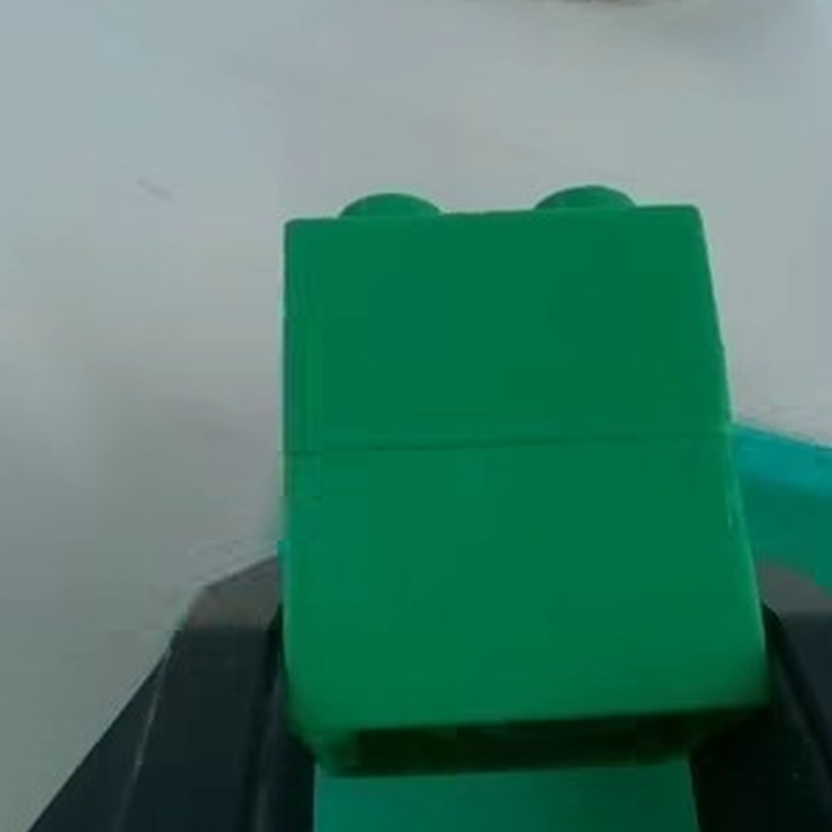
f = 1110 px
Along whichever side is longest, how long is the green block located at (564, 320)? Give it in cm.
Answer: 3.2
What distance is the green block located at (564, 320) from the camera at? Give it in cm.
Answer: 8.3
